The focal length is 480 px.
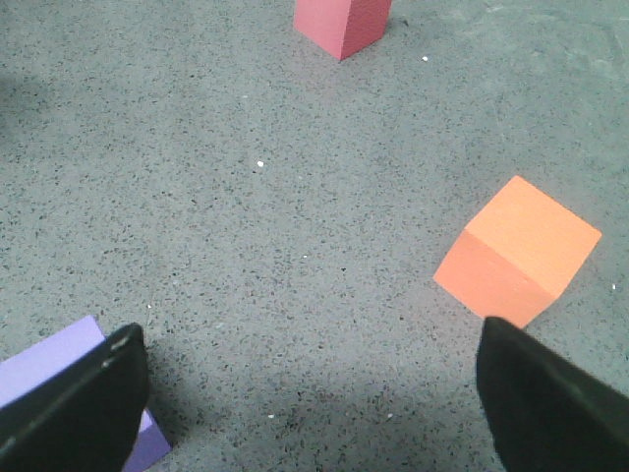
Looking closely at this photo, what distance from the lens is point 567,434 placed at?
0.080 meters

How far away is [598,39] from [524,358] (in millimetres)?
540

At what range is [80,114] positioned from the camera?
369 millimetres

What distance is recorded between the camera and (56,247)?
0.305 metres

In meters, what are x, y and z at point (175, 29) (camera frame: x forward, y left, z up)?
(0.439, 0.122, 0.175)

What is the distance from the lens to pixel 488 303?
11.69 inches

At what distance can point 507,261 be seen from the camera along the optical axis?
266 millimetres

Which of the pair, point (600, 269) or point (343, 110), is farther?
point (343, 110)

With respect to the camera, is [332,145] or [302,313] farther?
[332,145]

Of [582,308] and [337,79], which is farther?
[337,79]

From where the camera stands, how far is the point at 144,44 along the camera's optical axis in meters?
0.422

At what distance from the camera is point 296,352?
0.285 meters

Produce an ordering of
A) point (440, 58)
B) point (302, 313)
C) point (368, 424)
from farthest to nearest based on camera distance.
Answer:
point (440, 58), point (302, 313), point (368, 424)

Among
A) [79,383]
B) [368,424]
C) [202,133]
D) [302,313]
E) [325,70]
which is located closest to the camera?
[79,383]

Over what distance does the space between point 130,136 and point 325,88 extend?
166mm

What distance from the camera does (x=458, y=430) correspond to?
27.2cm

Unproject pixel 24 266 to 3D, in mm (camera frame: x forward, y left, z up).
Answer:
(295, 174, -25)

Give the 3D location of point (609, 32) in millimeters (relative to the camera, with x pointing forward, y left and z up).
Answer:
(523, -320, 206)

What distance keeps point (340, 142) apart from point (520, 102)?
0.586ft

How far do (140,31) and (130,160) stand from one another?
5.91 inches

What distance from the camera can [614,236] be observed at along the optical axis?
0.364 metres

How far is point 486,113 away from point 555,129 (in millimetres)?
61

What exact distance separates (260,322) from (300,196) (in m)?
0.100
